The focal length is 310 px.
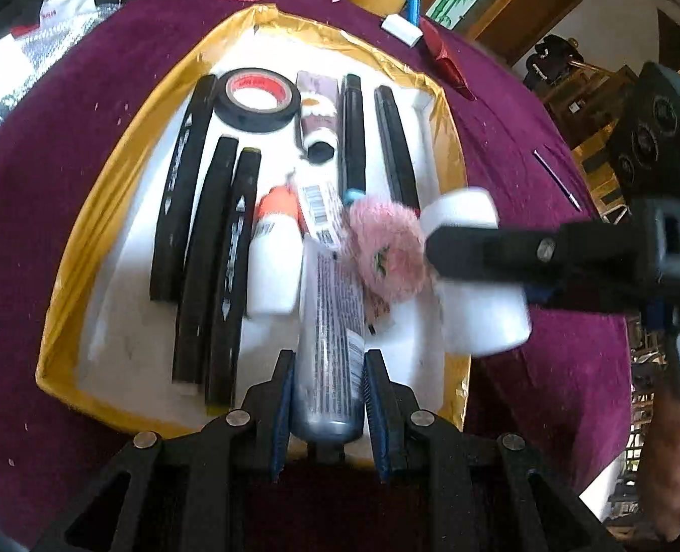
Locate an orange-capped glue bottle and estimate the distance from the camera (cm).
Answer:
[274,263], 13.5 cm

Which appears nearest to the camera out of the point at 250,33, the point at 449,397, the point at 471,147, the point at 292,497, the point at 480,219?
the point at 480,219

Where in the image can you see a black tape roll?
[258,100]

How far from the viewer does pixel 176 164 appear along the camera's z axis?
13.5cm

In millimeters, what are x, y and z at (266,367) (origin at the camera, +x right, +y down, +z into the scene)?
(-34, 42, 137)

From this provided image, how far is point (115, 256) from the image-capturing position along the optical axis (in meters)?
0.114

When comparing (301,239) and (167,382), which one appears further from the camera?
(301,239)

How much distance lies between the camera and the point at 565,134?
2.200 metres

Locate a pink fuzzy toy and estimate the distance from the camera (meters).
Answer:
(386, 248), 0.151 meters

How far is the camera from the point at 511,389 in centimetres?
20.6

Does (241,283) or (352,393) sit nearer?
(352,393)

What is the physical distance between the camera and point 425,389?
6.36 inches

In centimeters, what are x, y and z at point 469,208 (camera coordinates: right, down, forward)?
(4.5, -2.3, 10.0)

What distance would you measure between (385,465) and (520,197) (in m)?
0.351

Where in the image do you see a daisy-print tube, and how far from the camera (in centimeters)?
(318, 117), 18.3 centimeters

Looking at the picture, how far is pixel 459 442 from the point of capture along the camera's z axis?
0.066 metres

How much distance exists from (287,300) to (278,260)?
19 millimetres

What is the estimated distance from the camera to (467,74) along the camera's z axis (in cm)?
41.6

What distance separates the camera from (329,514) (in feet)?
0.404

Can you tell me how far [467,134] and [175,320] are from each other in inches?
13.46

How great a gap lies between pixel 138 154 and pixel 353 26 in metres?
0.354

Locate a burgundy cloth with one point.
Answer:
[13,293]

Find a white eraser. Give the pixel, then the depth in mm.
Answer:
[401,29], 341 mm
